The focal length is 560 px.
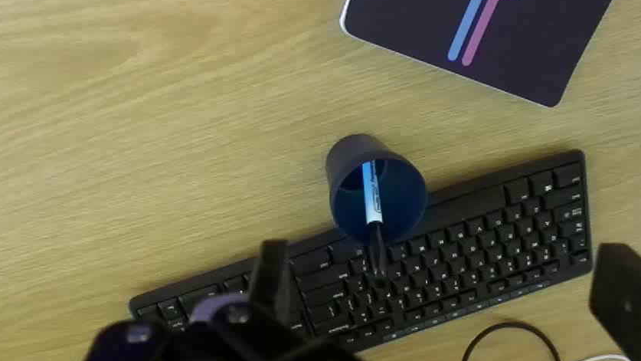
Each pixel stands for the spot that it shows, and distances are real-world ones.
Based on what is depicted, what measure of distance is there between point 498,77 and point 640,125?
0.574 ft

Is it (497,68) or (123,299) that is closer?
(497,68)

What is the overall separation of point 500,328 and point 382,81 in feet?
1.052

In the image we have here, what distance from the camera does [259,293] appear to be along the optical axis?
0.417ft

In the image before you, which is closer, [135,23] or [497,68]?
[135,23]

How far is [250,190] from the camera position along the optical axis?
512 millimetres

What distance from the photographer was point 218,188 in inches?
19.95

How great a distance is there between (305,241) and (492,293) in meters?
0.212

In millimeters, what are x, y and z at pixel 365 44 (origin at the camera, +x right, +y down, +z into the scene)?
(38, -114, 475)

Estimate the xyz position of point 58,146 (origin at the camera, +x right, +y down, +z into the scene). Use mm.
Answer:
(-214, -28, 469)

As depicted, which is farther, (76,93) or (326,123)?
(326,123)

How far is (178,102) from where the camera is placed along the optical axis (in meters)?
0.470

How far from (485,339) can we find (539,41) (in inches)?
13.30

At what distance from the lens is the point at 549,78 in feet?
1.647

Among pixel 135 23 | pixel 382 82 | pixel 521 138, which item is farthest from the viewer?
pixel 521 138

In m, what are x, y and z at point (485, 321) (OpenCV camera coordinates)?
(0.185, 0.158, 0.621)

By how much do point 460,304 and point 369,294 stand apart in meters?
0.101

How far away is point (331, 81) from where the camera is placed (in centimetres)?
48.3

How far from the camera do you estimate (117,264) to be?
0.521 meters

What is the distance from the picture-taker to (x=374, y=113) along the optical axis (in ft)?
1.644

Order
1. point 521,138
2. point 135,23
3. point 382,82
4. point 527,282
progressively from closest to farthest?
1. point 135,23
2. point 382,82
3. point 521,138
4. point 527,282

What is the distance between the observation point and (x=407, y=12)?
46.0 centimetres

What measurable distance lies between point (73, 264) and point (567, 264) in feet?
1.599
